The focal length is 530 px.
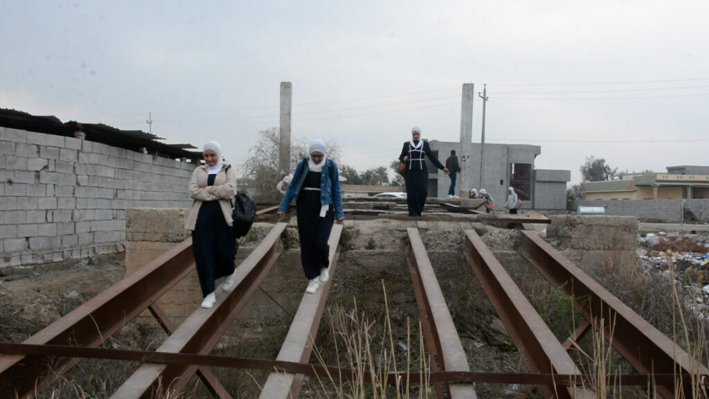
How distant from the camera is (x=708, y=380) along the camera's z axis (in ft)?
9.50

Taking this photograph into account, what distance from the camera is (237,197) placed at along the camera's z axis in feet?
15.2

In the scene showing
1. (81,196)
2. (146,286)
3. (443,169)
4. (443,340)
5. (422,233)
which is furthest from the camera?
(81,196)

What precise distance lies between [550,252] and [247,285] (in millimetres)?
3047

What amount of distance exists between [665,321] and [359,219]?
3776mm

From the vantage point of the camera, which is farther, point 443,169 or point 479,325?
point 443,169

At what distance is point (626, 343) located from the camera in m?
3.71

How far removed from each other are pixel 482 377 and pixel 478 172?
32.5 metres

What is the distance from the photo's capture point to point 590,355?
512cm

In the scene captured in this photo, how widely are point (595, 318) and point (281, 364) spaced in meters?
2.52

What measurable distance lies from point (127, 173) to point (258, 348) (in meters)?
7.23

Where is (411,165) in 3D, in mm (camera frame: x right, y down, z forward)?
(812, -477, 7539)

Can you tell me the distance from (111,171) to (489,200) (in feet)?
31.7

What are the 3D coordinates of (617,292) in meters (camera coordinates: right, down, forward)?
(2.90, 1.03, 5.86)

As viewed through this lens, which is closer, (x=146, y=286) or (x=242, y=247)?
(x=146, y=286)

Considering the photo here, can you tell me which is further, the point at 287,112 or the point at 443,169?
the point at 287,112

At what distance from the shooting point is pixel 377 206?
11.4m

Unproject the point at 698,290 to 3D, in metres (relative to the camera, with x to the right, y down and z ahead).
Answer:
(4.79, 1.27, 7.38)

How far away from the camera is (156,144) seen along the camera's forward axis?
13172 mm

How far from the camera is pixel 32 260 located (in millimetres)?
9062

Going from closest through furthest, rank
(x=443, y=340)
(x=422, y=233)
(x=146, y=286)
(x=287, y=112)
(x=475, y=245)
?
1. (x=443, y=340)
2. (x=146, y=286)
3. (x=475, y=245)
4. (x=422, y=233)
5. (x=287, y=112)

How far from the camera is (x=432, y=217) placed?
24.0 feet

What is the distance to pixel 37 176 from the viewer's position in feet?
30.1
